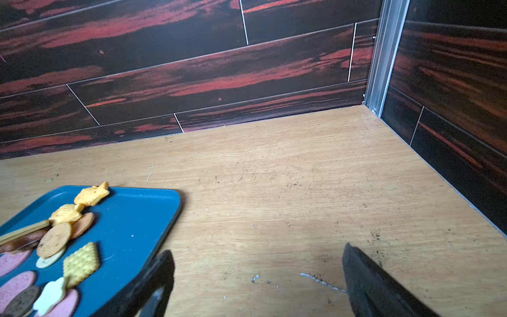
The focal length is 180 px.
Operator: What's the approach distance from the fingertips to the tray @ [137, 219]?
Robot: 13.5 cm
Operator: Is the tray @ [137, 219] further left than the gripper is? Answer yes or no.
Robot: yes
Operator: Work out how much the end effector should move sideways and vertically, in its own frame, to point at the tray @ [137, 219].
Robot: left by 18.2 cm, down by 10.9 cm
